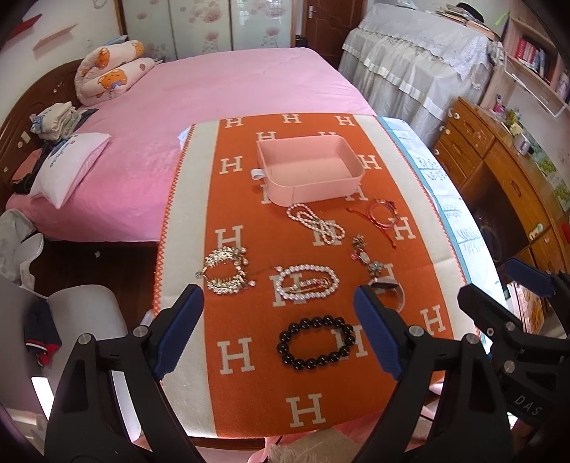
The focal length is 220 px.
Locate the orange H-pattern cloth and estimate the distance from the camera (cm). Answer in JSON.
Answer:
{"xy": [249, 320], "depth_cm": 26.9}

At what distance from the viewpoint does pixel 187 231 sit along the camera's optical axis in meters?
0.341

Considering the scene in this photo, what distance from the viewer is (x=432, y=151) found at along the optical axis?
113.4cm

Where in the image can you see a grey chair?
[82,313]

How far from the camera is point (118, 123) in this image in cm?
82.4

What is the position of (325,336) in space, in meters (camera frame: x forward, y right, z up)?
(0.259, 0.061, -0.148)

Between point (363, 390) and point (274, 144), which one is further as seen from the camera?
point (274, 144)

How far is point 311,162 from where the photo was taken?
0.433 metres

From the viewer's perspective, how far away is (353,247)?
0.332 meters

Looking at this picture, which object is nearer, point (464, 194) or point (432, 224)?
point (432, 224)

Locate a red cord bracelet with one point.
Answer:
[381, 213]

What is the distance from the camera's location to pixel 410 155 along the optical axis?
18.88 inches

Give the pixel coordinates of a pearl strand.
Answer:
[317, 224]

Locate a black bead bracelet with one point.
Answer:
(317, 343)

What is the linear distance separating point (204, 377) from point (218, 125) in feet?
1.785

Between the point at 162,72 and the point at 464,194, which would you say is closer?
the point at 464,194

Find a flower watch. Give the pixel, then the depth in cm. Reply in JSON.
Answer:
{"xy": [363, 254], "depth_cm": 32.1}

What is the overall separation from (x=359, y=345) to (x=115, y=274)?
1224mm

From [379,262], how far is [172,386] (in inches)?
14.08

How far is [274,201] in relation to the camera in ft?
1.213

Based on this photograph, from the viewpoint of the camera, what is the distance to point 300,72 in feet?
3.608

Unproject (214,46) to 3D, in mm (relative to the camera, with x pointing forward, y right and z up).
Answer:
(1900, -775, 2124)

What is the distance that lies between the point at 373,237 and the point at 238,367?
0.286 meters
